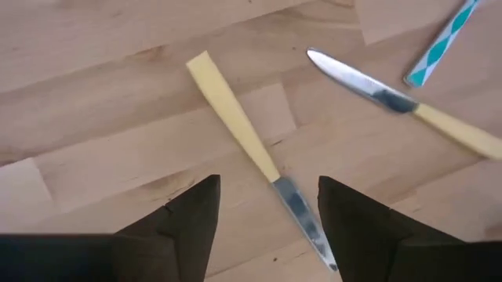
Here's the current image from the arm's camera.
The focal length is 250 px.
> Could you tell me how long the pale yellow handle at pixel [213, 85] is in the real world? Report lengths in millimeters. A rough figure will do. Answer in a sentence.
Measured end to end, the pale yellow handle at pixel [213, 85] is approximately 109 mm.
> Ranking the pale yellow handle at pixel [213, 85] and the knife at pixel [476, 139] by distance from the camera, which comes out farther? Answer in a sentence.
Of the pale yellow handle at pixel [213, 85] and the knife at pixel [476, 139], the one with the larger depth is the knife.
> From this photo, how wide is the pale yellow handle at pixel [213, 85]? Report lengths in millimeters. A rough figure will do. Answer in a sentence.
The estimated width of the pale yellow handle at pixel [213, 85] is 16 mm.
